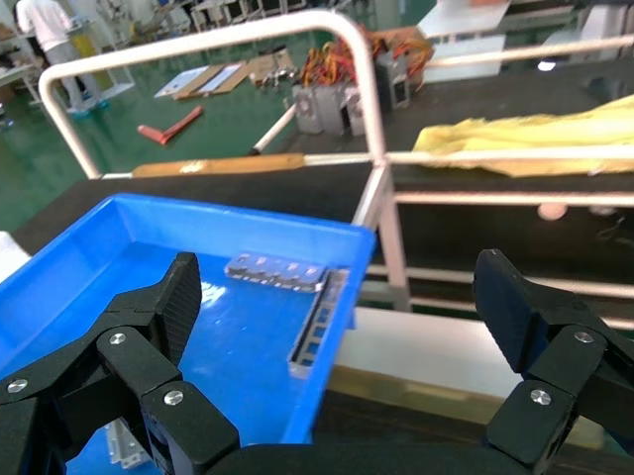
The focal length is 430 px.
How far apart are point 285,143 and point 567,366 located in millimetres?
1387

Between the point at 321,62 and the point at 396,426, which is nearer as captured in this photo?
the point at 396,426

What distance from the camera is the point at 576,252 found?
4.228 feet

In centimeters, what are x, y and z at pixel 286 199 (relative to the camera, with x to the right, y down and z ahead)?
(-4.8, -6.0, 68.1)

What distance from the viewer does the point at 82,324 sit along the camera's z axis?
0.488m

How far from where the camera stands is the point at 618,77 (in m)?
1.273

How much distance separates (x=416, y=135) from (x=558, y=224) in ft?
1.877

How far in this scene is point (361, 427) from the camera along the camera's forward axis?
0.577m

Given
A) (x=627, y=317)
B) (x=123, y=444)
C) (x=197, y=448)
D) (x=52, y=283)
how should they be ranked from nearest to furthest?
1. (x=197, y=448)
2. (x=123, y=444)
3. (x=52, y=283)
4. (x=627, y=317)

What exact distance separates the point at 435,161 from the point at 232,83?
14.806ft

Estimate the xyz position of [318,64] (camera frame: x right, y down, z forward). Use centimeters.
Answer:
(0.4, -55.8, 139.5)

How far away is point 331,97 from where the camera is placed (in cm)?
135.3

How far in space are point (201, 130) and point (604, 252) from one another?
3.696 meters

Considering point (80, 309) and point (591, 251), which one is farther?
point (591, 251)

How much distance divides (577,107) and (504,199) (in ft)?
1.488

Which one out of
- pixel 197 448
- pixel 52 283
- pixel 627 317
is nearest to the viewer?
pixel 197 448

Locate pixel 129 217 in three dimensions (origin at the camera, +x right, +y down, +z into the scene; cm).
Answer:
(-26.0, -2.8, 59.2)

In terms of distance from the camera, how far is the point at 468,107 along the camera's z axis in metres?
1.328

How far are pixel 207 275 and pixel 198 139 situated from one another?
3763 millimetres

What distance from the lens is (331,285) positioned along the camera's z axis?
472 millimetres

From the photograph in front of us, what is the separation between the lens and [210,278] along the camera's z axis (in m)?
0.530

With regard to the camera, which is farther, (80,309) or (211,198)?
(211,198)

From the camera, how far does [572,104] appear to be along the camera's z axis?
1204 millimetres
